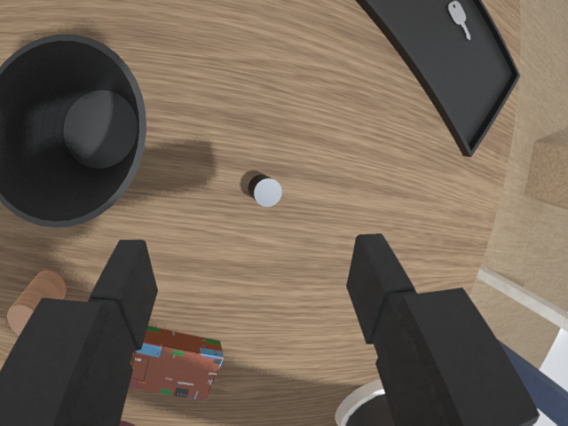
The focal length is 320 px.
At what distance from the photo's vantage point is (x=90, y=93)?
0.177 meters

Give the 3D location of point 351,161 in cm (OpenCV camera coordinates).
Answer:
(5.6, -4.1, 25.6)

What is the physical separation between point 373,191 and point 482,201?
16.2cm

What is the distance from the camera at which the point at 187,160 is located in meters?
0.215

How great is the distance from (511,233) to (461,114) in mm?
2068

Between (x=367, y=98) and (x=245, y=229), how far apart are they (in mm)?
145

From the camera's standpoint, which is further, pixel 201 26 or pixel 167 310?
pixel 167 310

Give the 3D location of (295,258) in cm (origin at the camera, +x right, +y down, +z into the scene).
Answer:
(0.9, 3.8, 26.2)

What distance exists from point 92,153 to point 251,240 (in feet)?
0.444

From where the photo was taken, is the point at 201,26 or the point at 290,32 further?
the point at 290,32

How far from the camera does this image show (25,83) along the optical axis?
11.2 centimetres

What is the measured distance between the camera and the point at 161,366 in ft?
0.734

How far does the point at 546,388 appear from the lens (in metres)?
1.458

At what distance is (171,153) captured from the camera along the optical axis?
0.690ft

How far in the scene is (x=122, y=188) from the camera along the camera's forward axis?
12.3 centimetres

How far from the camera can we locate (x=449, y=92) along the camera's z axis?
10.53 inches

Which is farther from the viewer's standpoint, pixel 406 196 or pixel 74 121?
pixel 406 196
